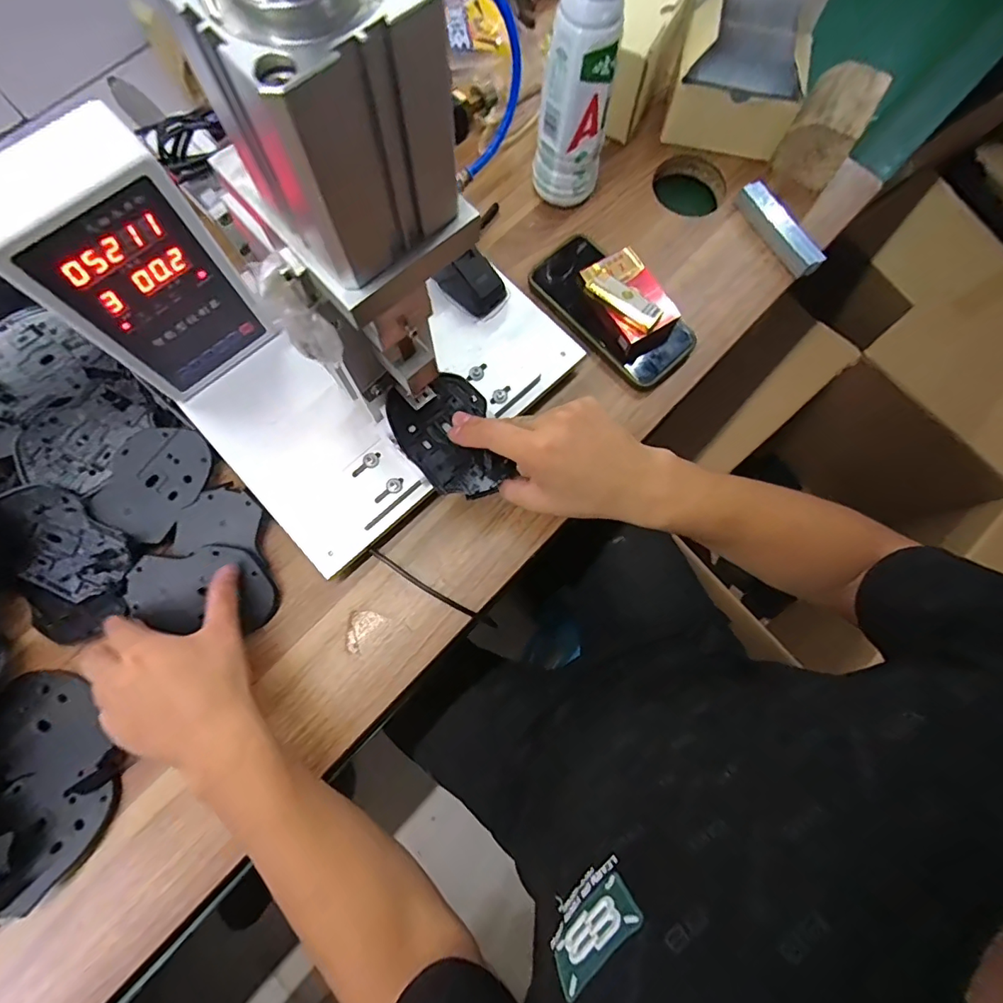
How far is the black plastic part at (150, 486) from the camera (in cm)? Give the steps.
Opposite edges: (184, 428), (124, 533)
True span: about 10.3 cm
Apparent span = sqrt((184 - 124)^2 + (533 - 428)^2) = 121 px
Focal length: about 500 px
Distance = focal length * true span / apparent span = 500 * 10.3 / 121 = 42.6 cm
